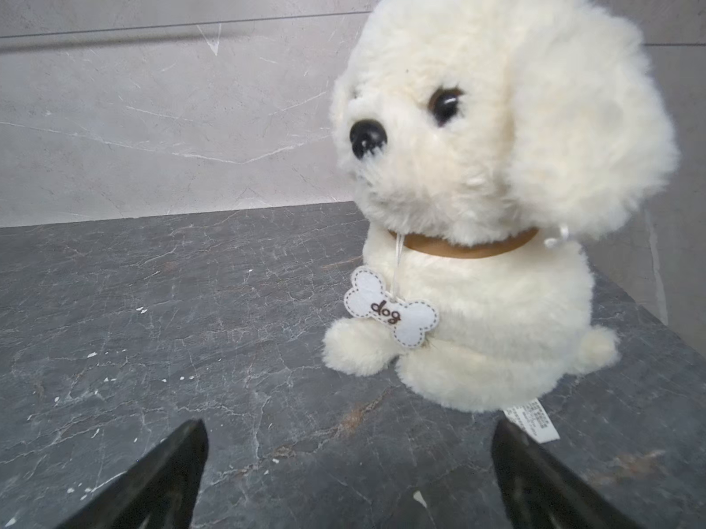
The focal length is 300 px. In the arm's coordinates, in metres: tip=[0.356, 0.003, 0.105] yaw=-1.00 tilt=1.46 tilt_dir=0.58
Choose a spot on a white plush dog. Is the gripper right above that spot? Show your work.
White plush dog: at (486, 206)
Going straight down, the gripper lands: below the picture
Gap right in the picture ≈ 0.056 m
Gap up in the picture ≈ 0.066 m
Picture right, in the arm's axes = (cos(yaw), sin(yaw)) = (cos(-1.00), sin(-1.00)) = (0.540, -0.841)
Picture up, in the arm's axes = (-sin(yaw), cos(yaw)) = (0.841, 0.540)
Move = gap right * picture right + gap up * picture up = 0.056 * (0.540, -0.841) + 0.066 * (0.841, 0.540) = (0.086, -0.011) m
Target = tip + move = (0.356, 0.003) + (0.086, -0.011) = (0.442, -0.008) m
Length of the move = sqrt(0.086^2 + (-0.011)^2) = 0.087 m
Lined up (within 0.02 m)? 0.087 >= 0.02, so no
